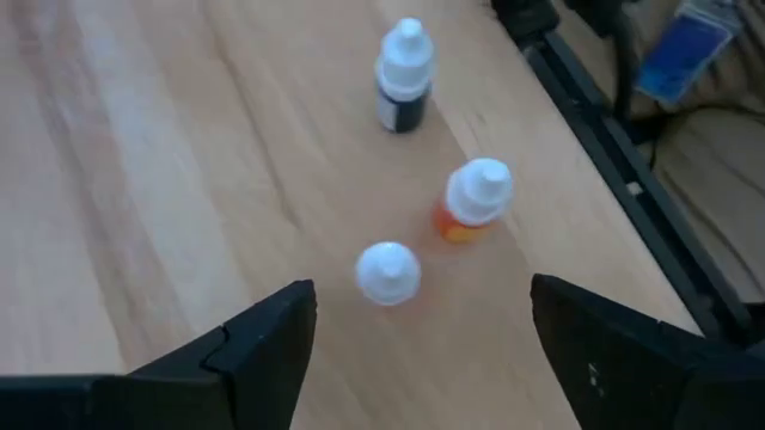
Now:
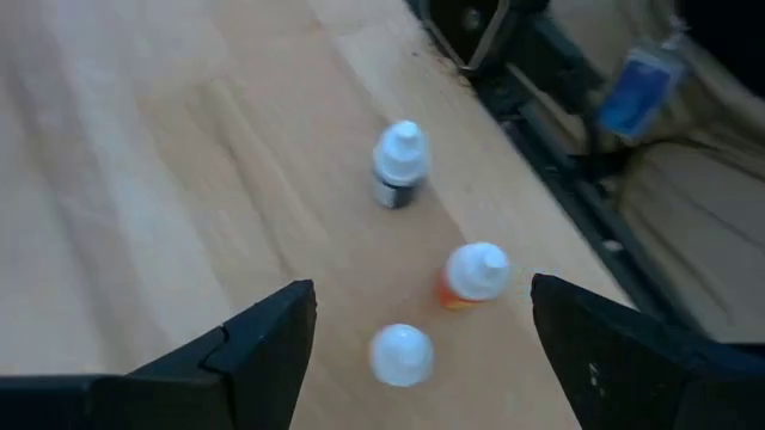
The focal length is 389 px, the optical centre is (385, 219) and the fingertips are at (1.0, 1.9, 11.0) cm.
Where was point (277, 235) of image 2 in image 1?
[273, 155]
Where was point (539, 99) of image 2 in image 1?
[567, 20]
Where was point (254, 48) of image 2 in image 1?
out of view
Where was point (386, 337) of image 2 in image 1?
[372, 251]
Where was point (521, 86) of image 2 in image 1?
[549, 6]
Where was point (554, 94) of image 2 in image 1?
[583, 11]
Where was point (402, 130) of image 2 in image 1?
[404, 28]
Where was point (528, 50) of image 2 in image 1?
out of view
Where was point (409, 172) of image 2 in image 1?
[412, 83]
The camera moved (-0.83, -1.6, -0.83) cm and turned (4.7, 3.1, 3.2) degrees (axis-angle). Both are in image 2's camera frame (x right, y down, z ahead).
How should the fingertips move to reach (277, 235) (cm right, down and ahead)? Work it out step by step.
In image 1: (273, 155)
Lens distortion: small
Corrected for the turn = (273, 155) rotated by (-4.7, -3.1, -3.2) degrees = (248, 194)
Disparity in y = 194 - 235 = -41 px
Pixels from centre = 194 - 219 = -25 px
Depth = (focal length × move down - pixels from centre × move ahead) / disparity = (389 × (-1.6) - (-25) × (-0.83)) / (-41) = (-622.4 - 20.75) / (-41) = -643.15 / (-41) = 15.7 cm
Right of the camera = (x - centre x) × depth / focal length = (277 - 385) × 15.7 / 389 = -4.4 cm
Down from the camera = (y - centre y) × depth / focal length = (235 - 219) × 15.7 / 389 = 0.6 cm
Offset = (right, down, depth) - fingertips = (-4.4, 0.6, 15.7) - (1.0, 1.9, 11.0) = (-5.4, -1.3, 4.7) cm
Would closing now pinch that exact spot? no
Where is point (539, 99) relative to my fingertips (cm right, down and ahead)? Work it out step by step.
In image 1: (567, 20)
Lens distortion: small
Corrected for the turn = (567, 20) rotated by (-4.7, -3.1, -3.2) degrees = (526, 54)
Disparity in y = 54 - 99 = -45 px
Pixels from centre = 54 - 219 = -165 px
Depth = (focal length × move down - pixels from centre × move ahead) / disparity = (389 × (-1.6) - (-165) × (-0.83)) / (-45) = (-622.4 - 136.95) / (-45) = -759.35 / (-45) = 16.9 cm
Right of the camera = (x - centre x) × depth / focal length = (539 - 385) × 16.9 / 389 = 6.7 cm
Down from the camera = (y - centre y) × depth / focal length = (99 - 219) × 16.9 / 389 = -5.2 cm
Offset = (right, down, depth) - fingertips = (6.7, -5.2, 16.9) - (1.0, 1.9, 11.0) = (5.7, -7.1, 5.9) cm
Would closing now pinch that exact spot? no
